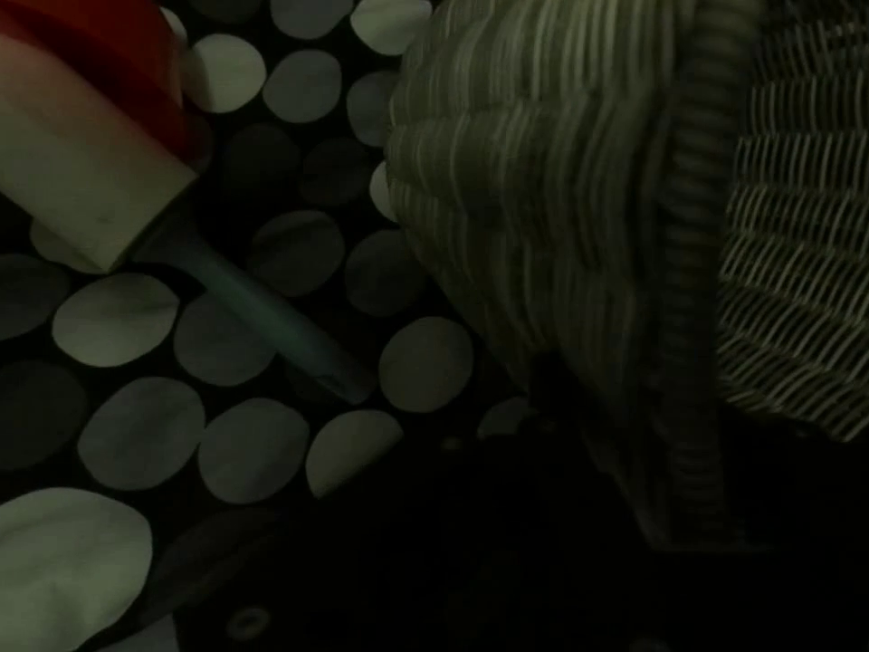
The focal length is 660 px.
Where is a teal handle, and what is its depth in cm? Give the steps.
Pixel: (176, 247)
Opposite edges: (155, 233), (376, 384)
Apparent size = √((376 − 155)² + (384 − 233)²) = 268 px
True size ≈ 12.7 cm
Distance = focal length × true size ÷ apparent size = 660 × 12.7 ÷ 268 = 31.3 cm
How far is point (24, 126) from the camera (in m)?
0.27
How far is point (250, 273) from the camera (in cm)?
34.1
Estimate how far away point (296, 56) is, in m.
0.35
